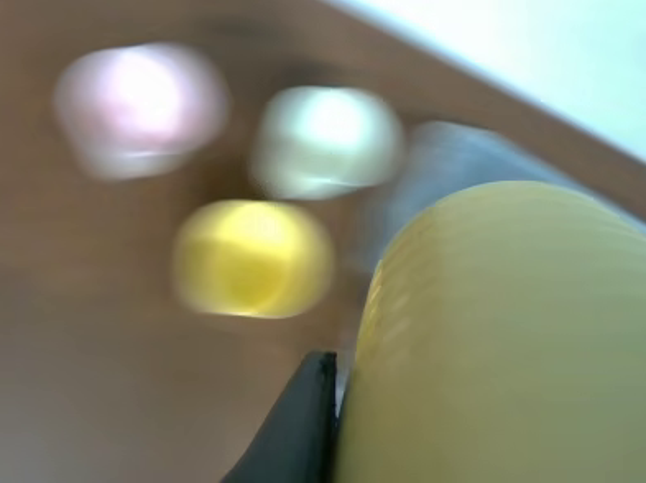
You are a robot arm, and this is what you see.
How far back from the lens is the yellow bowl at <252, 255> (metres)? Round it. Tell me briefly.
Seen from the camera, the yellow bowl at <252, 255> lies at a depth of 0.37 m.
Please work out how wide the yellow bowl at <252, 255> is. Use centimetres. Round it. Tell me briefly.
The yellow bowl at <252, 255> is approximately 8 cm in width.
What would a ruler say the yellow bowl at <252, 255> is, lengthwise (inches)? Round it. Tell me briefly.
The actual length of the yellow bowl at <252, 255> is close to 5 in.
